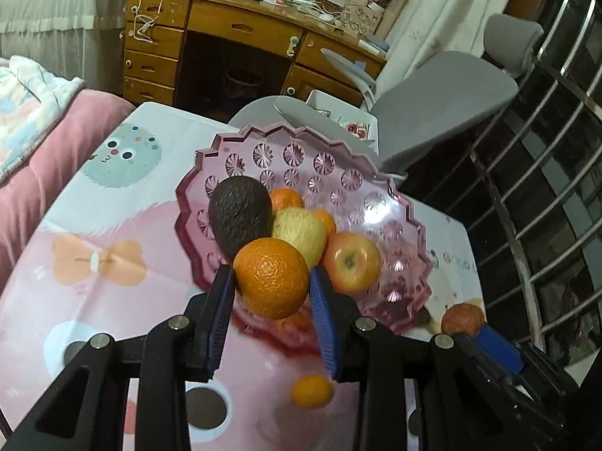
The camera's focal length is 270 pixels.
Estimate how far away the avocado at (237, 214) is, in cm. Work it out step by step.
Actual size ≈ 5.7 cm
Edge pixels: (211, 230), (269, 196)
Size in pixels = √((269 − 211)² + (230 − 196)²) = 67 px
Depth = focal length × actual size ÷ size in pixels = 270 × 5.7 ÷ 67 = 23.0 cm
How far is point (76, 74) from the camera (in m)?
1.02
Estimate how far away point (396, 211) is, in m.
0.32
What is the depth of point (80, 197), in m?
0.26
